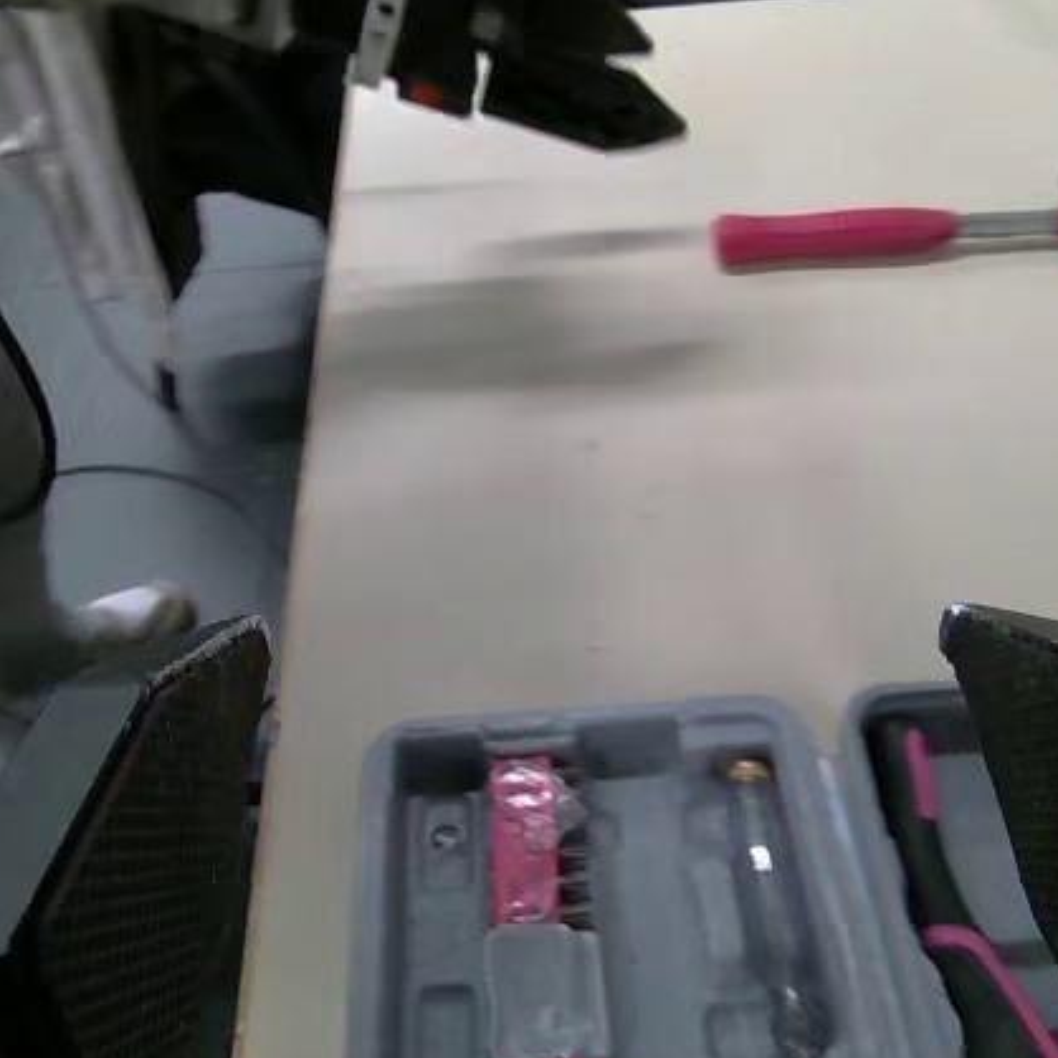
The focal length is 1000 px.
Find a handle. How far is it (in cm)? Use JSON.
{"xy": [753, 241], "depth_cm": 42.2}
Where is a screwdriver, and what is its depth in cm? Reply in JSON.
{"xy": [780, 952], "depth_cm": 23.7}
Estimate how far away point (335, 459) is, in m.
0.378
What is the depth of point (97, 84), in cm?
106.4
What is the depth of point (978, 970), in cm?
22.6
